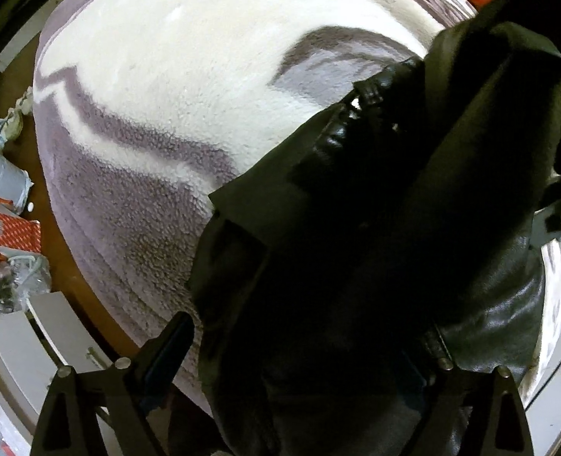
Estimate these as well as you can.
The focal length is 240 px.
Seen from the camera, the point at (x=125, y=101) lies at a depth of 10.9 cm.
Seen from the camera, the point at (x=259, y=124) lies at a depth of 11.7 cm.
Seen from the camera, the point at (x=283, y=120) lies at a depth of 11.9 cm.
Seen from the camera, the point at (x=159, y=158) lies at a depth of 10.9 cm.
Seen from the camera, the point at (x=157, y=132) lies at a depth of 11.0 cm.
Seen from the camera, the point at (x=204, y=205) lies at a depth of 11.1 cm.
